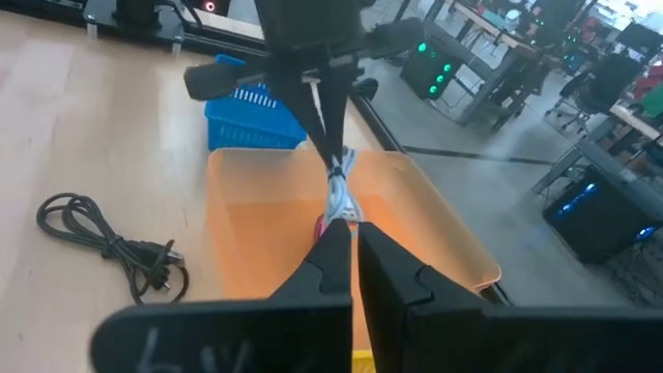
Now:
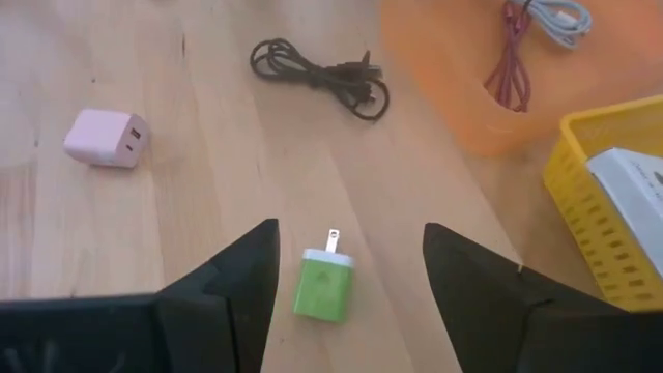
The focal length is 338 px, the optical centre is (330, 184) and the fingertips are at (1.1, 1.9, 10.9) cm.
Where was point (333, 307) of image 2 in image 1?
out of view
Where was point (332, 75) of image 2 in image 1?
[130, 250]
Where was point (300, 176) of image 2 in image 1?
out of view
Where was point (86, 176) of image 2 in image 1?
out of view
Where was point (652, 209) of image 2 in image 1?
out of view
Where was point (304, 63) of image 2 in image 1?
[103, 228]
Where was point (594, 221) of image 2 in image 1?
out of view
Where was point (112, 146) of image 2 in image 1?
out of view
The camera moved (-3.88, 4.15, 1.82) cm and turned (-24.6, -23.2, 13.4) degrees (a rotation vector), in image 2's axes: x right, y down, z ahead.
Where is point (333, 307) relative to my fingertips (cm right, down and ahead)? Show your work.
Same point in image 1: out of view, so can't triangulate
Estimated depth ~ 18.3 cm
Right of the camera = (x - centre x) * depth / focal length = (333 - 330) * 18.3 / 338 = 0.2 cm
Down from the camera = (y - centre y) * depth / focal length = (307 - 184) * 18.3 / 338 = 6.7 cm
Offset = (right, down, depth) - fingertips = (0.2, 6.7, 18.3) - (1.1, 1.9, 10.9) = (-0.9, 4.8, 7.4) cm
Between the fingers? no
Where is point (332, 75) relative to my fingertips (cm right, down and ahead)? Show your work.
Same point in image 1: (130, 250)
Lens distortion: small
Without the rotation = (130, 250) rotated by (24.6, 23.2, -13.4) degrees = (289, 127)
Shift in y = 127 - 75 = 52 px
Pixels from centre = 127 - 184 = -57 px
Depth = (focal length * move down - pixels from centre * move ahead) / shift = (338 * 4.15 - (-57) * 1.82) / 52 = (1402.7 - (-103.74)) / 52 = 1506.44 / 52 = 29.0 cm
Right of the camera = (x - centre x) * depth / focal length = (332 - 330) * 29.0 / 338 = 0.2 cm
Down from the camera = (y - centre y) * depth / focal length = (75 - 184) * 29.0 / 338 = -9.4 cm
Offset = (right, down, depth) - fingertips = (0.2, -9.4, 29.0) - (1.1, 1.9, 10.9) = (-0.9, -11.3, 18.1) cm
Between the fingers? no
